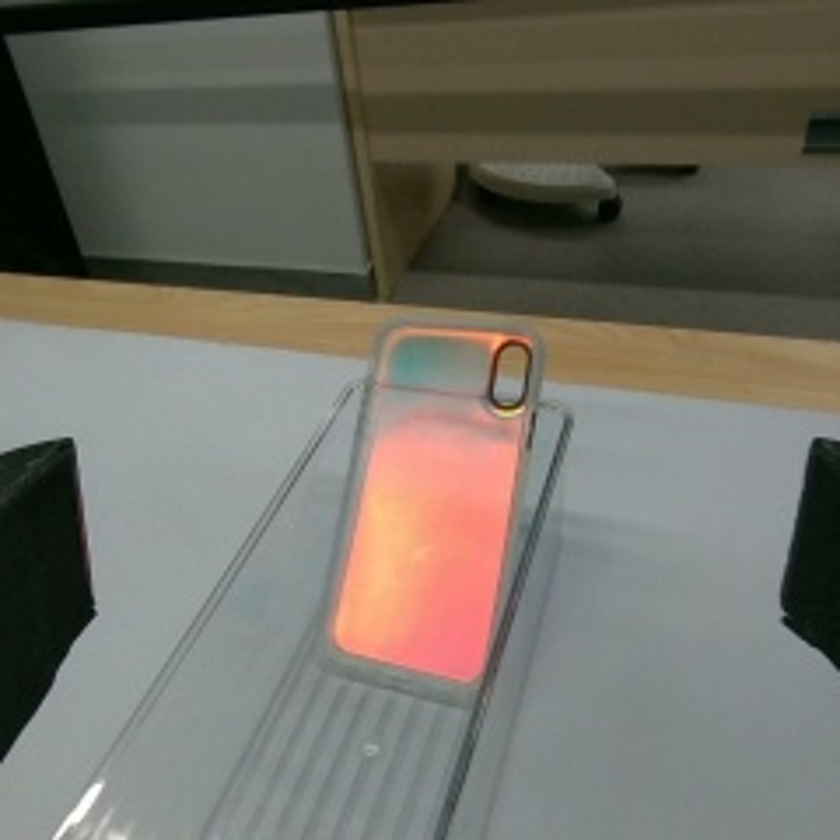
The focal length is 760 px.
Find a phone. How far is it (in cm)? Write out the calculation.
Position in the image: (456, 372)
Edge pixels: (406, 682), (461, 322)
Apparent size = sqrt((461 - 406)^2 + (682 - 322)^2) = 364 px
Actual size ≈ 14.9 cm
Depth = focal length * actual size / apparent size = 760 * 14.9 / 364 = 31.1 cm
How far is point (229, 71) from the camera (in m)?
1.498
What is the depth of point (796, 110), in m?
1.207
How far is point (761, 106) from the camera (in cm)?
122.4
